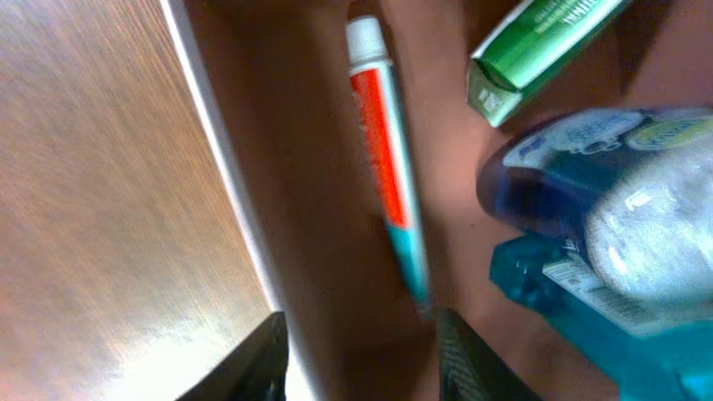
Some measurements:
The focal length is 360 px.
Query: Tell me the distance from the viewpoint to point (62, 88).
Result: 17.8 centimeters.
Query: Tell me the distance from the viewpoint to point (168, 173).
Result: 19.1 centimeters.
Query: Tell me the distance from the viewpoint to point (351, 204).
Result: 20.2 centimeters.
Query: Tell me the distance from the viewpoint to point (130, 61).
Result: 17.8 centimeters.
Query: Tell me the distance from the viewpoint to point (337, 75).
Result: 18.7 centimeters.
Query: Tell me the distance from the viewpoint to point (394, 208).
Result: 19.0 centimeters.
